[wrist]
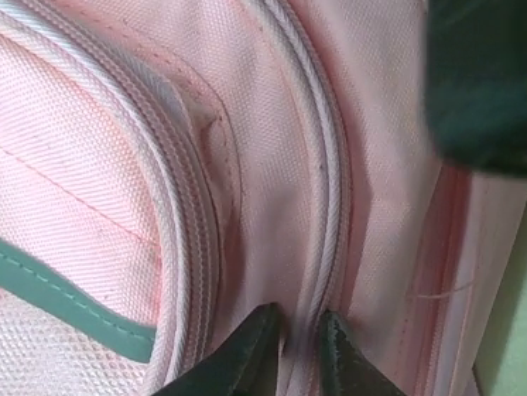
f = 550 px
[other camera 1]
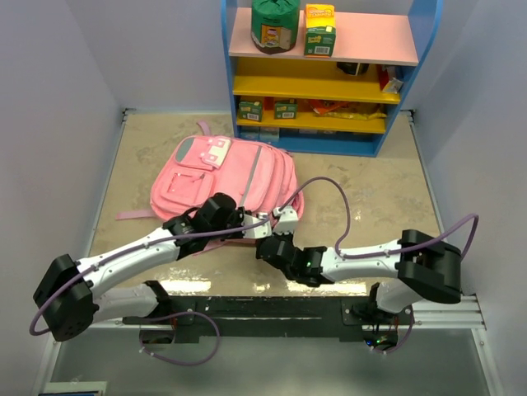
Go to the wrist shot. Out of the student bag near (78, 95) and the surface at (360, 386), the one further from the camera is the student bag near (78, 95).
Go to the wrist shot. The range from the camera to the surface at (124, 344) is 5.5 inches.
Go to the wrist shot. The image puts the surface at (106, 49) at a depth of 5.2 inches.
